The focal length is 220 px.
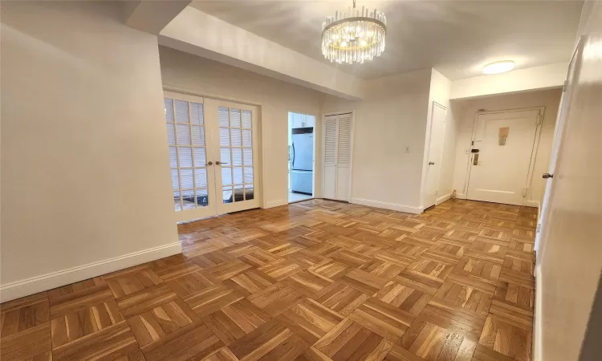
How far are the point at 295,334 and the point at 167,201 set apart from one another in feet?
5.40

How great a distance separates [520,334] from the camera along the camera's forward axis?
1.27 metres

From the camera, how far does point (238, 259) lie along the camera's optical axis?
2.12 meters

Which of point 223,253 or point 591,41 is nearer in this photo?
point 591,41

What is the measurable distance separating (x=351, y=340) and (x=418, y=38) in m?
2.89

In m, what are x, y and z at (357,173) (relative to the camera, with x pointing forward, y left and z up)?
(4.32, -1.09, 0.13)

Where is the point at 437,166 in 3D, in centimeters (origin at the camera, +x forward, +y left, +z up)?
(404, -247, 25)

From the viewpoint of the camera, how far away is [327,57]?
2203 mm

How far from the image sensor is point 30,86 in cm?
149

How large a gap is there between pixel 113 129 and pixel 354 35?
6.89 feet

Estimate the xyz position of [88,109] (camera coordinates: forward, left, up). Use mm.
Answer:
(1690, 1603, 536)

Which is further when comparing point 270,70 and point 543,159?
point 543,159

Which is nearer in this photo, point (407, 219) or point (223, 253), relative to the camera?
point (223, 253)

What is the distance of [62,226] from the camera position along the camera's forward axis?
1658 millimetres

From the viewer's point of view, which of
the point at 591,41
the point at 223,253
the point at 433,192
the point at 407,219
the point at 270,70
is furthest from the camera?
the point at 433,192

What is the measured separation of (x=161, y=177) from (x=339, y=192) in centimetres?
333

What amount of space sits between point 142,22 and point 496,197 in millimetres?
5951

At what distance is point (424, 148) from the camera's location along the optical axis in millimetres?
3465

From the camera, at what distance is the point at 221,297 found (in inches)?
62.5

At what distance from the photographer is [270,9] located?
1974 mm

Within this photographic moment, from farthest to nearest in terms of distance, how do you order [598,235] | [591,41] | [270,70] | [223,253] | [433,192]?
[433,192]
[270,70]
[223,253]
[591,41]
[598,235]

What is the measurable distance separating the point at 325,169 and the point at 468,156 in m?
2.97

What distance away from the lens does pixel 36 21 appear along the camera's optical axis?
4.86 ft
